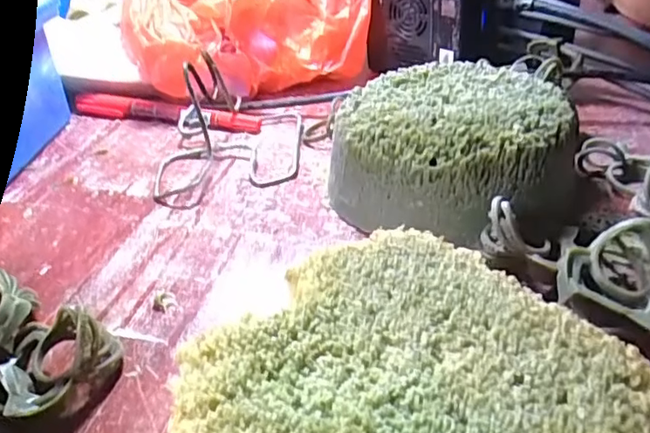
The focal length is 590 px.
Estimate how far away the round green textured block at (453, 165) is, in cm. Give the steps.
Edge pixels: (331, 148), (578, 148)
Real size ≈ 11.2 cm
Size in pixels = 578 - 331 = 247 px
Distance = focal length * real size / size in pixels = 590 * 11.2 / 247 = 26.8 cm
